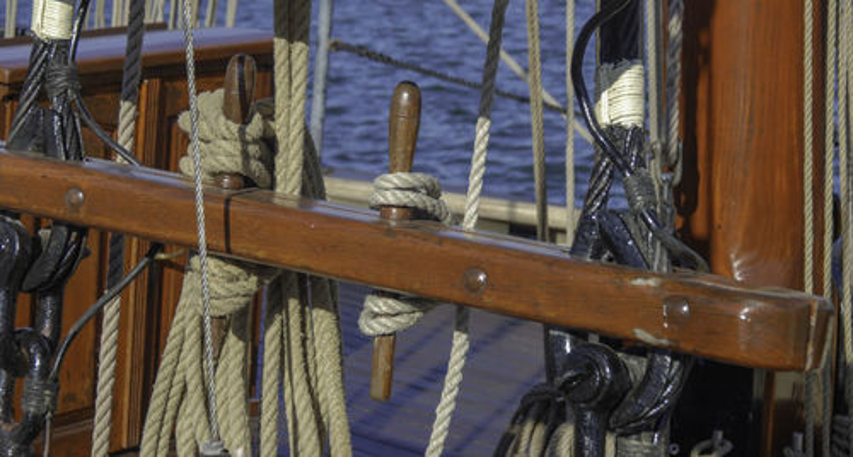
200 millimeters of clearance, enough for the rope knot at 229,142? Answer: yes
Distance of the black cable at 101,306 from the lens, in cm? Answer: around 256.3 centimeters
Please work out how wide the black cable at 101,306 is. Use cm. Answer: around 1.3 centimeters
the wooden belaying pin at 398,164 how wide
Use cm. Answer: around 3.8 centimeters
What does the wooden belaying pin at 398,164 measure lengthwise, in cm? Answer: around 39.5 centimeters
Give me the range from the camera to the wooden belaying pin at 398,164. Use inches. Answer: around 95.7 inches
